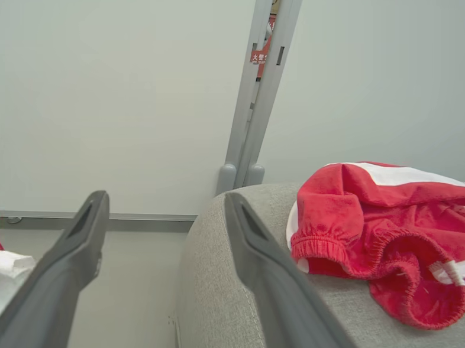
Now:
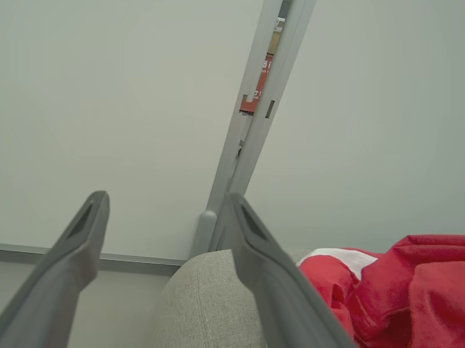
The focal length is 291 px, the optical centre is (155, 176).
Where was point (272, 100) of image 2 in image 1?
[282, 46]
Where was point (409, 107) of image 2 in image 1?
[418, 45]
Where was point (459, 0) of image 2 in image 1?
out of view
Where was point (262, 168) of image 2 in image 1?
[275, 119]
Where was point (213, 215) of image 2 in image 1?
[232, 168]
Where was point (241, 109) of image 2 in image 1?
[251, 61]
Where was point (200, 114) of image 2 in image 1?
[211, 71]
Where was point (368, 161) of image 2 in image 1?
[381, 104]
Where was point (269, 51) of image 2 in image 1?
[274, 1]
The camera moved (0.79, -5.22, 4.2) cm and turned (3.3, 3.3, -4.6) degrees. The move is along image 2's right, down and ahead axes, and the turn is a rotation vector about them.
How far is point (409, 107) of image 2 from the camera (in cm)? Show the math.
Match in image 1: (418, 45)
Lens distortion: too large to triangulate
Estimated depth: about 56.7 cm
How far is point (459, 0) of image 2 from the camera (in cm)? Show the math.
Match in image 1: out of view, so can't triangulate
Estimated depth: about 47.3 cm
